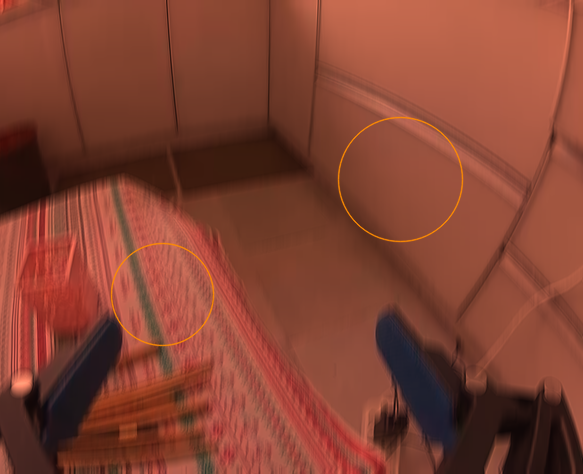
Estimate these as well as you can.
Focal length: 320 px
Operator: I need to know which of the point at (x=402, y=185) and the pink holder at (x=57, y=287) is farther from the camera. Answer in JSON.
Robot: {"estimate": "point at (x=402, y=185)"}
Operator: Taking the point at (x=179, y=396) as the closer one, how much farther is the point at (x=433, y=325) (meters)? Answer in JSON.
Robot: {"estimate_m": 0.41}
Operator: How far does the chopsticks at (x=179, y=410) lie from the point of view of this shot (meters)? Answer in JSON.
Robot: {"estimate_m": 0.28}
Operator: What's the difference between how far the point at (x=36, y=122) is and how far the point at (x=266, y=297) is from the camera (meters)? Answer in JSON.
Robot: {"estimate_m": 0.14}
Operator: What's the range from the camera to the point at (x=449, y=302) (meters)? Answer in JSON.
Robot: {"estimate_m": 0.64}
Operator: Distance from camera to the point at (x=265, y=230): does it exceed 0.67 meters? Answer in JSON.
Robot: {"estimate": true}
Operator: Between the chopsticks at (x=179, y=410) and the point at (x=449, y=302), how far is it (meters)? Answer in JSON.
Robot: {"estimate_m": 0.60}
